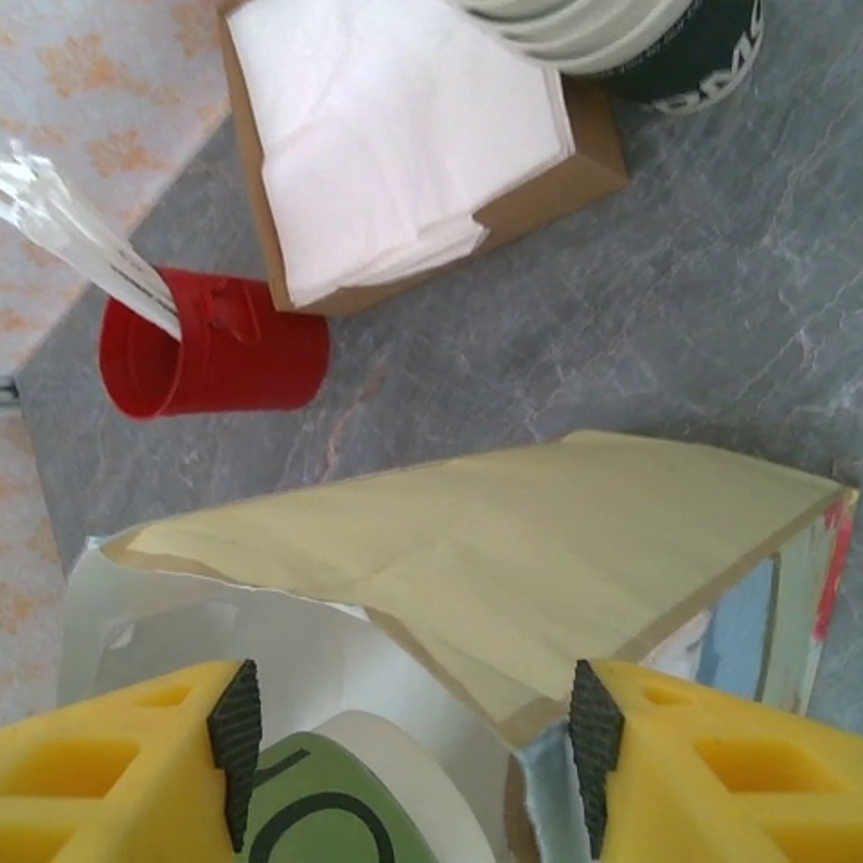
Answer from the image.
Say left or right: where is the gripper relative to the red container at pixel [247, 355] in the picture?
right
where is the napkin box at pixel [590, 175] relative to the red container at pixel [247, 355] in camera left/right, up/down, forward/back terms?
right 183 mm; up 73 mm; back 101 mm
